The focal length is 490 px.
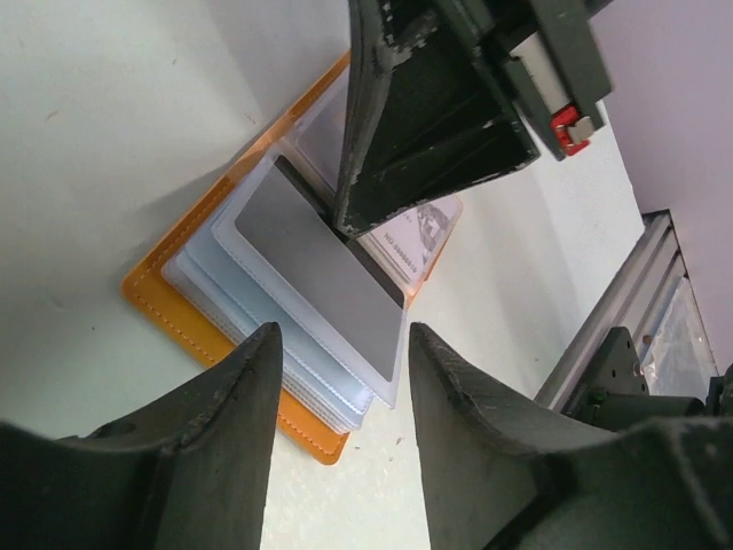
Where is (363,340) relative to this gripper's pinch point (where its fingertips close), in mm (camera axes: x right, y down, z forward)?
(5, 7, 39)

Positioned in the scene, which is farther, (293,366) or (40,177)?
(293,366)

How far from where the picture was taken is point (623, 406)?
31.5cm

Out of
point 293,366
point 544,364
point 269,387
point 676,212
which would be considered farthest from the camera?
point 676,212

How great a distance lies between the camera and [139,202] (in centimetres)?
15.9

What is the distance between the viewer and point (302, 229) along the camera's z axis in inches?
7.29

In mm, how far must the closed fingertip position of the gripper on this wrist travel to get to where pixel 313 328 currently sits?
25

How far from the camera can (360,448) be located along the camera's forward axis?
20.8cm

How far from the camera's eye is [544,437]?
6.7 centimetres

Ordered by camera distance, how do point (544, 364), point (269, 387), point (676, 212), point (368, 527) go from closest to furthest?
point (269, 387) → point (368, 527) → point (544, 364) → point (676, 212)

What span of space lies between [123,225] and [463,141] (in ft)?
0.38

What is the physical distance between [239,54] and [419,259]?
11.8 cm

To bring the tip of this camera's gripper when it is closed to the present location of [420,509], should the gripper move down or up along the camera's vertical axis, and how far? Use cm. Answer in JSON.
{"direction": "down", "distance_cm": 9.0}

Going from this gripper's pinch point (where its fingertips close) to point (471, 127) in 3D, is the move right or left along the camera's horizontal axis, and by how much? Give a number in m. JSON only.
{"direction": "right", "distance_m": 0.040}

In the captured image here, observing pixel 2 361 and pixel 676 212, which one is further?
pixel 676 212

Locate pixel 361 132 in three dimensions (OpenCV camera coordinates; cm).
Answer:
(-0.2, -4.6, 16.0)

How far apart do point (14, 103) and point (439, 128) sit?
0.13 metres

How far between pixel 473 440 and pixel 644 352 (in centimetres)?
42.1

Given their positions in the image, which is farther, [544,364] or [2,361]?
[544,364]

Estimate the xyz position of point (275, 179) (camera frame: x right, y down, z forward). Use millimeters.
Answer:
(-34, -36, 183)

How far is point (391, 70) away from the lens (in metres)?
0.14

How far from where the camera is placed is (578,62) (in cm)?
13.3

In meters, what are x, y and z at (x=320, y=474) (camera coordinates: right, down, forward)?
(-0.018, 0.079, 0.193)

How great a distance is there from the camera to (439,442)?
98mm

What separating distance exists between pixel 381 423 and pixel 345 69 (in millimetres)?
162

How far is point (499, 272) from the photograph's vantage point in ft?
0.99

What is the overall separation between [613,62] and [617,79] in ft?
0.06
